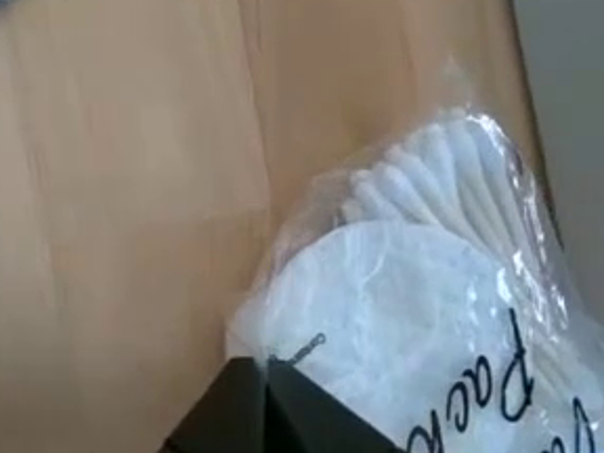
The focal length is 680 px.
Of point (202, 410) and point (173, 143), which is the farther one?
point (173, 143)

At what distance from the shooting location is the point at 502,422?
153 millimetres

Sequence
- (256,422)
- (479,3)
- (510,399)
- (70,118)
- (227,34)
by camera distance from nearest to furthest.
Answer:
1. (256,422)
2. (70,118)
3. (227,34)
4. (510,399)
5. (479,3)

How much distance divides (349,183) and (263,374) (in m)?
0.060

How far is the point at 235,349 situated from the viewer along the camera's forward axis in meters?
0.125

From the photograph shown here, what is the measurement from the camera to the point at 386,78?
0.531 feet

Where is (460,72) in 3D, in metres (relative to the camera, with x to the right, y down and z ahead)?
(0.038, -0.038, 0.180)

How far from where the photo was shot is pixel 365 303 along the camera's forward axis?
0.138 m

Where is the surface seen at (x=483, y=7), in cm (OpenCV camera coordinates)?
(4.6, -5.6, 18.9)

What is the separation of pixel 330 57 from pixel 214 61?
0.030 metres

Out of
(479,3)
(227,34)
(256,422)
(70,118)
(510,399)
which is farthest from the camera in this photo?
(479,3)

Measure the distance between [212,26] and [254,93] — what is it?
0.59 inches

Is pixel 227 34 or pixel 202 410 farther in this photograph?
pixel 227 34

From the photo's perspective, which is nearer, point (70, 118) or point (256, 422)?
point (256, 422)

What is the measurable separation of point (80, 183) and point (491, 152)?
0.104 m

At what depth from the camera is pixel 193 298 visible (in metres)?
0.122

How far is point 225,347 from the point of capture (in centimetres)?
12.5

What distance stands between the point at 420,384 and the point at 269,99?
0.214ft

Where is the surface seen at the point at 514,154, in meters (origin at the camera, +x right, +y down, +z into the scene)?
(0.052, -0.018, 0.182)

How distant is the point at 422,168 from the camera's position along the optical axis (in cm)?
15.6

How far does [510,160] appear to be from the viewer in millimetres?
180

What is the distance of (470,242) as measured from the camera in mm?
160
